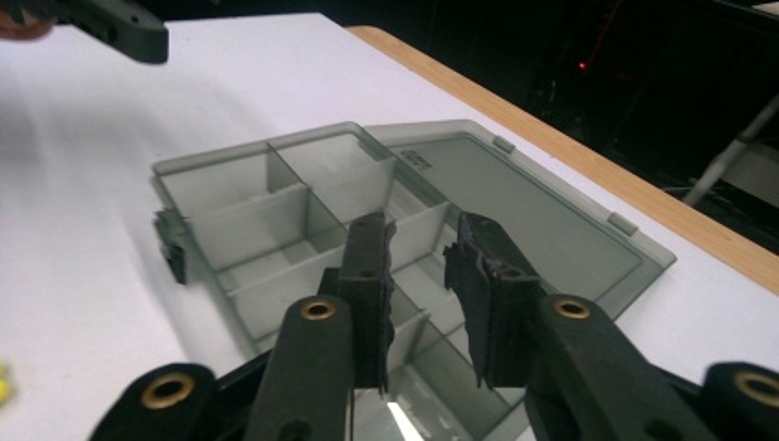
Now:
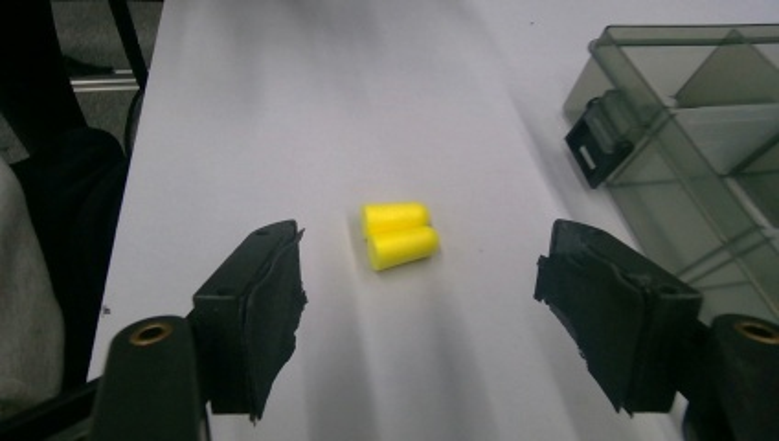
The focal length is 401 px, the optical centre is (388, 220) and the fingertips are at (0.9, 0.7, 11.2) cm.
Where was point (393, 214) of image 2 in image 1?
out of view
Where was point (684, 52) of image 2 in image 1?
[240, 163]
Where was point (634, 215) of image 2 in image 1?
[220, 298]
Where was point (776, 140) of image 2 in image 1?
[308, 209]
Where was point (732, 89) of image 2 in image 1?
[281, 180]
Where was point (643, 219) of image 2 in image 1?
[224, 300]
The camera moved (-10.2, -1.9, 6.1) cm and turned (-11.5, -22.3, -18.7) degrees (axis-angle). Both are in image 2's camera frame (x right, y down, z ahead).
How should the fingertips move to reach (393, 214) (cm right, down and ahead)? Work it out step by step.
In image 1: out of view, so can't triangulate
Estimated depth ~ 13.9 cm
Right of the camera = (x - centre x) * depth / focal length = (393 - 388) * 13.9 / 401 = 0.2 cm
Down from the camera = (y - centre y) * depth / focal length = (214 - 220) * 13.9 / 401 = -0.2 cm
Offset = (right, down, depth) - fingertips = (0.2, -0.2, 13.9) - (0.9, 0.7, 11.2) = (-0.7, -0.9, 2.7) cm
Would the fingertips close on that exact spot? no
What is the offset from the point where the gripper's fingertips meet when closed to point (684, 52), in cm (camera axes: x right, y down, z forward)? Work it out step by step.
In image 1: (240, 163)
Lens distortion: small
Without the rotation = (240, 163) rotated by (11.5, 22.3, 18.7) degrees = (436, 63)
Shift in x = 436 - 684 = -248 px
Pixels from centre = 436 - 388 = 48 px
Depth = (focal length * move right - pixels from centre * move ahead) / shift = (401 * (-10.2) - 48 * 6.1) / (-248) = (-4090.2 - 292.8) / (-248) = -4383 / (-248) = 17.7 cm
Right of the camera ~ 13.2 cm
Down from the camera ~ -7.5 cm
Offset = (right, down, depth) - fingertips = (13.2, -7.5, 17.7) - (0.9, 0.7, 11.2) = (12.3, -8.2, 6.5) cm
Would the fingertips close on that exact spot? no
